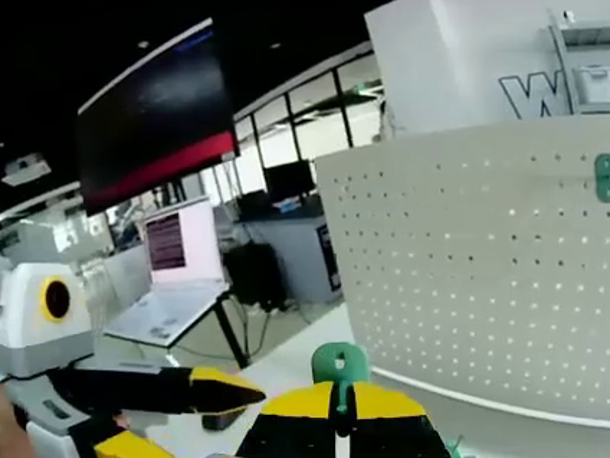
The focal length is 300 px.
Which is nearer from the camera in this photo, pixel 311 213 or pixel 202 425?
pixel 202 425

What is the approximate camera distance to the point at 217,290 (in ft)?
2.490

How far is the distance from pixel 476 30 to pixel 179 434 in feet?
10.317

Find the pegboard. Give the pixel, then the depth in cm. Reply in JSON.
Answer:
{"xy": [524, 274], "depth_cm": 25.4}

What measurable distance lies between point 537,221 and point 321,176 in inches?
11.61

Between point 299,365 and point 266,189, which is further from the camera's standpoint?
point 266,189

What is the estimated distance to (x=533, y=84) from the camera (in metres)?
1.789

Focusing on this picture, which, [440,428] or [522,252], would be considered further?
[440,428]

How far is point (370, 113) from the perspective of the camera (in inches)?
144.87

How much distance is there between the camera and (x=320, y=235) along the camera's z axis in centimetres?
244.9

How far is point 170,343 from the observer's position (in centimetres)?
57.2

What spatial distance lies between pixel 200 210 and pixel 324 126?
3.886 m

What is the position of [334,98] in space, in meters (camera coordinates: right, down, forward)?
(0.379, -1.848, 4.034)

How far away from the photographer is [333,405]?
88 mm

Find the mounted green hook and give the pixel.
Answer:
(607,179)

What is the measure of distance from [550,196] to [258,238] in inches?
108.77

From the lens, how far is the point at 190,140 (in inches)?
25.03

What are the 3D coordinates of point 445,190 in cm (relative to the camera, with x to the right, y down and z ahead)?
(14.9, -4.2, 30.2)

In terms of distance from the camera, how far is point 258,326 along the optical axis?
253.3 centimetres
